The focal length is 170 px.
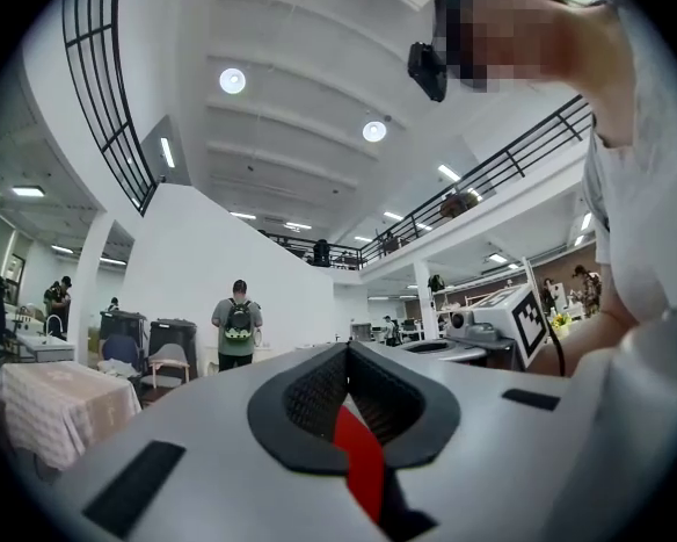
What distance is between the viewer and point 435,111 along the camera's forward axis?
8.364ft

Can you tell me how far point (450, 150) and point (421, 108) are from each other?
1.26 metres

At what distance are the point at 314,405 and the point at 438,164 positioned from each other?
5522mm

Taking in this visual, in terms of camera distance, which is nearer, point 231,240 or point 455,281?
point 231,240

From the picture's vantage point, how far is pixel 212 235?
258.5cm

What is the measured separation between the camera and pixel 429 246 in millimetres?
3438

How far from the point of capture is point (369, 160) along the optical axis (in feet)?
13.98

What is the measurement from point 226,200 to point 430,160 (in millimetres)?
6449

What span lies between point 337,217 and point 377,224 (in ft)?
4.92

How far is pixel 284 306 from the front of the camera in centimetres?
289.7

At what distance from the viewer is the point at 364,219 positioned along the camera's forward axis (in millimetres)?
6051

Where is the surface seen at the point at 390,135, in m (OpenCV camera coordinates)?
(1.236, -3.327, 3.487)

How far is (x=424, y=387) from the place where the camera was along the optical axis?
57 mm

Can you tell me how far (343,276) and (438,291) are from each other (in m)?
2.93

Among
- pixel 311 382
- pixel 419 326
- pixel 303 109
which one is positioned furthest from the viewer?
pixel 419 326

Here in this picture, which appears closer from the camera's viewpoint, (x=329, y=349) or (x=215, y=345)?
(x=329, y=349)

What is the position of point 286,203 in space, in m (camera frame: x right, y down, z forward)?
(-1.761, -2.263, 5.569)

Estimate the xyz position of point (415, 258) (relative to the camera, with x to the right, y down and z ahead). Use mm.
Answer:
(1750, -283, 3743)

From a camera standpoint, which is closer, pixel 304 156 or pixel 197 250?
pixel 197 250

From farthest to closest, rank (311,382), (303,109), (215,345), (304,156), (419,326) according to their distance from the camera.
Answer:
1. (419,326)
2. (304,156)
3. (303,109)
4. (215,345)
5. (311,382)

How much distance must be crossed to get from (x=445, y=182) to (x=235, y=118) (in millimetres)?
5944

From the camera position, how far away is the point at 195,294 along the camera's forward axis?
219.0 cm

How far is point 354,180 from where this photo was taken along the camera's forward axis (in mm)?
4913
